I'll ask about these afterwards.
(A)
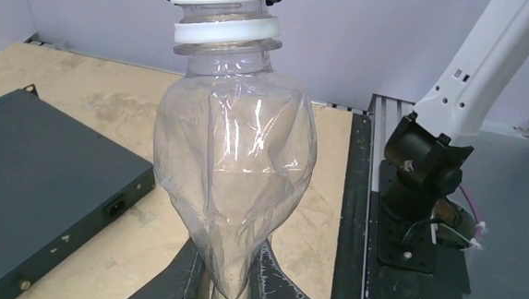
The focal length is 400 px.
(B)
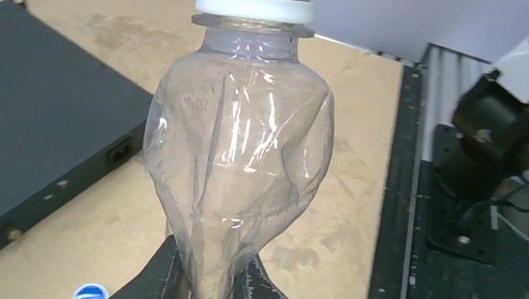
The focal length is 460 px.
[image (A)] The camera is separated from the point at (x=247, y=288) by 0.114 m.
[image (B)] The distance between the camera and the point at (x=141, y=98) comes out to 0.505 m.
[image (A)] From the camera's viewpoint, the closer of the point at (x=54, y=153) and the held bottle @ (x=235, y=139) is the held bottle @ (x=235, y=139).
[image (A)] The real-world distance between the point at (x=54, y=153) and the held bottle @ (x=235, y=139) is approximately 0.491 m.
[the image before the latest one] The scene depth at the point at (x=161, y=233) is 0.495 m.
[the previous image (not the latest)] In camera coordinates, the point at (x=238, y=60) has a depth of 0.115 m.
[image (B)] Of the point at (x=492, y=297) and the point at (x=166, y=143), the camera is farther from the point at (x=492, y=297).
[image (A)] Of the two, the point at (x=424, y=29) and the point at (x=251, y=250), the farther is the point at (x=424, y=29).
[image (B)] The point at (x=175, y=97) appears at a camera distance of 0.117 m.
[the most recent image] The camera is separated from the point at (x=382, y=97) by 0.662 m.
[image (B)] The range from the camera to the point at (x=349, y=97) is 0.646 m.
